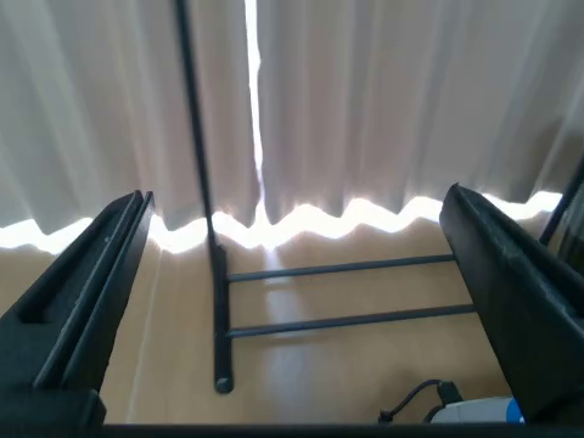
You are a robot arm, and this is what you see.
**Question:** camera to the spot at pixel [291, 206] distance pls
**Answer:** The spot at pixel [291, 206] sits about 116.3 centimetres away.

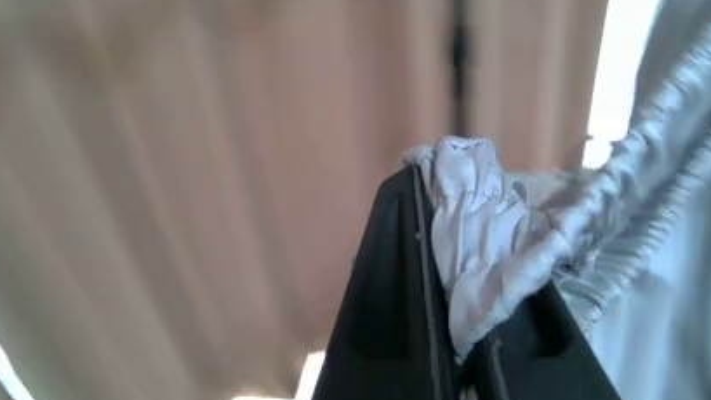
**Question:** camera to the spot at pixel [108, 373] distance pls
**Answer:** The spot at pixel [108, 373] sits about 97.3 centimetres away.

